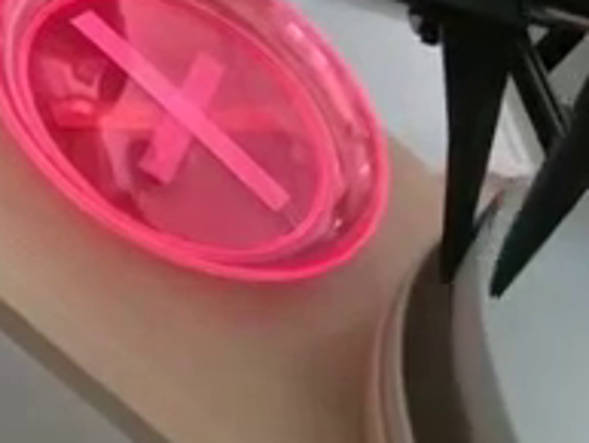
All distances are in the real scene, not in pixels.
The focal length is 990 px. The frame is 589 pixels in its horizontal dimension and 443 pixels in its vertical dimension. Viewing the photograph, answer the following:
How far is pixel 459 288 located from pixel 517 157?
476 mm

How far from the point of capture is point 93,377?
0.909ft

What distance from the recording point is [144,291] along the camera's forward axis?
30.6cm

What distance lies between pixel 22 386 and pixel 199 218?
0.152 metres

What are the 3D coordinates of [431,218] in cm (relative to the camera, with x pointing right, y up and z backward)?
(5.3, 0.0, -40.4)

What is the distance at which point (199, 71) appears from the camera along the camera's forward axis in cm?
37.6

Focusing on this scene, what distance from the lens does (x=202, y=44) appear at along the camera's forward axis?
384 millimetres

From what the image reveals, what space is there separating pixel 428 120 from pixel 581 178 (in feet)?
1.489

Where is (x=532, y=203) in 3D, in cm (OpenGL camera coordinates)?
(6.6, 0.4, -29.2)

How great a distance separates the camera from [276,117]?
0.382m

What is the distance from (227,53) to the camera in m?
0.389

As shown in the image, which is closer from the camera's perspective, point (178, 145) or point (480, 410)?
point (480, 410)

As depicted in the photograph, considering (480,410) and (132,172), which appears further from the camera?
(132,172)

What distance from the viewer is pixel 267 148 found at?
36.9 centimetres

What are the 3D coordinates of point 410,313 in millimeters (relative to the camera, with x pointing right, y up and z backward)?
(35, -29, -309)

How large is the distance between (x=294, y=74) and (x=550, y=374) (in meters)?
0.148

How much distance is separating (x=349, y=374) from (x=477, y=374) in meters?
0.063

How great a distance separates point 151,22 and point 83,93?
0.170 feet

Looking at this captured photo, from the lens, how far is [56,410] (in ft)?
1.406

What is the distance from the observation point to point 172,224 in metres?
0.319
